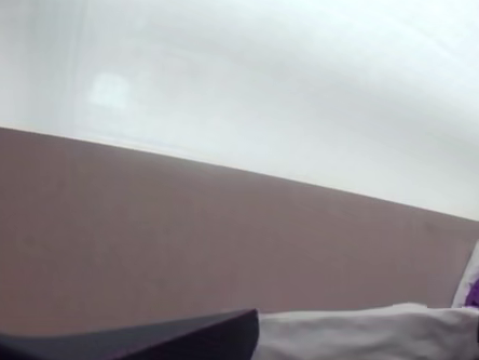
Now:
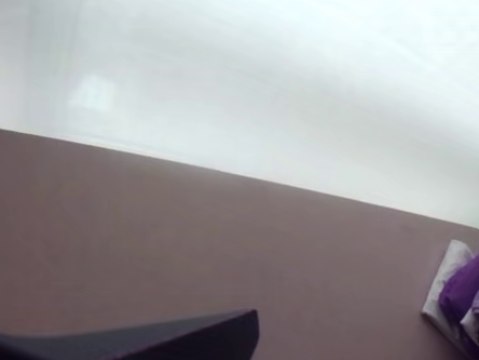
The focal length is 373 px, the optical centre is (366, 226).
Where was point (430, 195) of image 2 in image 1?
[453, 192]
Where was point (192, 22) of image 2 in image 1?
[204, 13]
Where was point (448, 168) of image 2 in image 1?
[471, 165]
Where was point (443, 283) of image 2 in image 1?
[470, 286]
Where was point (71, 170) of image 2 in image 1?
[78, 169]
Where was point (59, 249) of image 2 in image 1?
[65, 252]
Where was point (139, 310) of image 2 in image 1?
[150, 317]
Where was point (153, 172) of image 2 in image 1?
[165, 170]
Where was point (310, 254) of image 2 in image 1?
[330, 256]
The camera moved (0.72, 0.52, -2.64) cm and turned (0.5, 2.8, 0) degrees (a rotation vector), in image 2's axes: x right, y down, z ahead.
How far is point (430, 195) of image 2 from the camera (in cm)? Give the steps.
Same point in image 1: (453, 192)
Lens distortion: small
Without the rotation = (453, 192) rotated by (-0.5, -2.8, 0) degrees = (434, 196)
Disparity in x = 434 − 430 = 4 px, too small to triangulate
Depth by eye ≈ 97.8 cm
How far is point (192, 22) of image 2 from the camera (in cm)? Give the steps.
Same point in image 1: (204, 13)
Lens distortion: too large to triangulate
Depth by eye ≈ 40.4 cm
